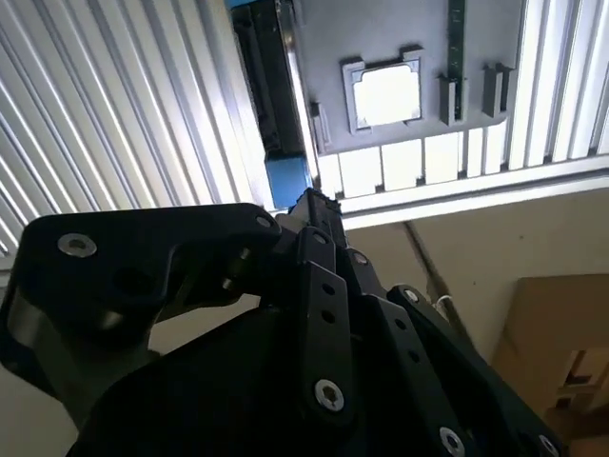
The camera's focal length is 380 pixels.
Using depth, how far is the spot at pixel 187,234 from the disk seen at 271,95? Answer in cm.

About 9.9 centimetres

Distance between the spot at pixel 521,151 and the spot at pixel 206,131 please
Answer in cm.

About 28.8 centimetres

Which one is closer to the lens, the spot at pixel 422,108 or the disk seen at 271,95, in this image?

The disk seen at 271,95

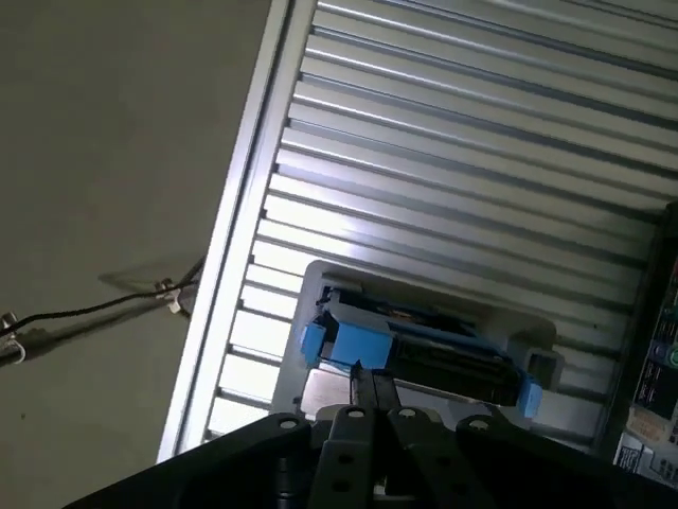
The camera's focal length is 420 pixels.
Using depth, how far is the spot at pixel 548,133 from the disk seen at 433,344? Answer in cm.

About 24.2 centimetres

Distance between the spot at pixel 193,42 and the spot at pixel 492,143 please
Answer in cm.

About 109.3 centimetres

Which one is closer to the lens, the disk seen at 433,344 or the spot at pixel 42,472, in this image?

The disk seen at 433,344

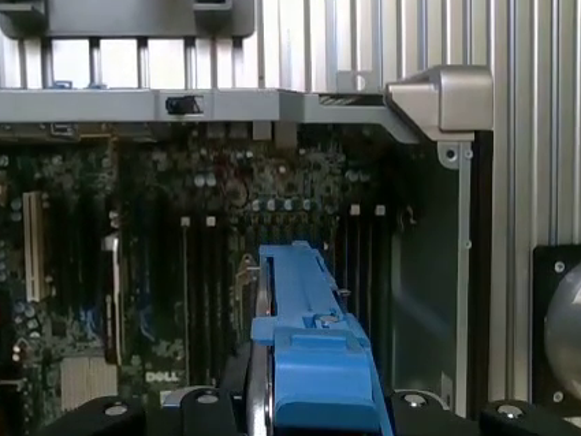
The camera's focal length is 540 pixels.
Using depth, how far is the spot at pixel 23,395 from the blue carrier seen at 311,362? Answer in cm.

About 40.9 centimetres

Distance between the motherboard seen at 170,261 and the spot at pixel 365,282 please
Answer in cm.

About 16.3 centimetres

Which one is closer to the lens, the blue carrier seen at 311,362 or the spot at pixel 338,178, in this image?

The blue carrier seen at 311,362

